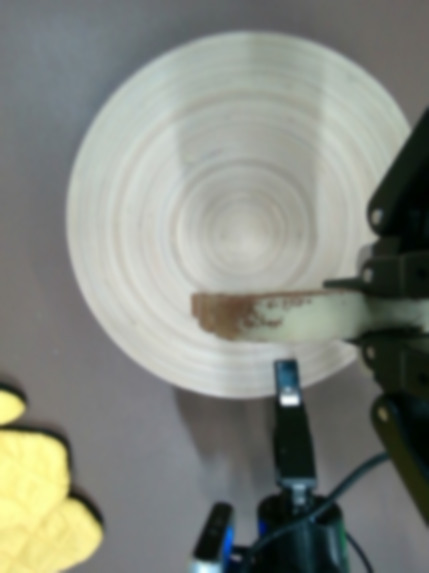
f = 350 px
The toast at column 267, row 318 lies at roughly 11.3 centimetres from the camera.
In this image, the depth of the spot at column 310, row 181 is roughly 30.7 centimetres.
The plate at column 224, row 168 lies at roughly 29.3 centimetres from the camera.
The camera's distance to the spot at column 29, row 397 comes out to 34.9 centimetres.
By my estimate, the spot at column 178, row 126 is 27.5 centimetres from the camera.
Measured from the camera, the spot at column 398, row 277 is 9.6 centimetres away.
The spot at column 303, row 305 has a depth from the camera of 11.4 centimetres.
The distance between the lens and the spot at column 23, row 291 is 32.0 centimetres.
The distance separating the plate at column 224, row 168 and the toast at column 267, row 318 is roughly 21.1 centimetres.
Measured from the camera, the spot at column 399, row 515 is 44.4 centimetres away.
